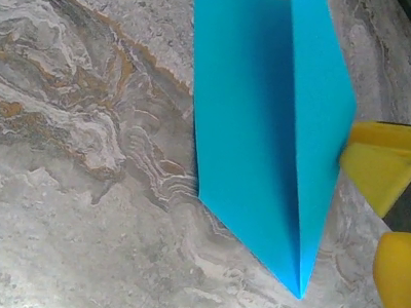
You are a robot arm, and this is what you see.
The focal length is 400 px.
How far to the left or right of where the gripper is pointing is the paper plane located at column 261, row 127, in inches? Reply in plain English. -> The arm's lateral step to align the jaws with the paper plane located at column 261, row 127 is 2.0 in right.
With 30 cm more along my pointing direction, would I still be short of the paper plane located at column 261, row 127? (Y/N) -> N.
